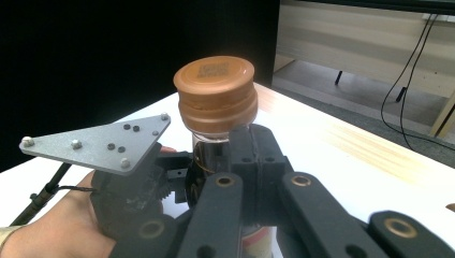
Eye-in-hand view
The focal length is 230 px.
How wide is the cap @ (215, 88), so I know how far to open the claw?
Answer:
4.2cm.
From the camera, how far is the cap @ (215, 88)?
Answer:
11.0cm.
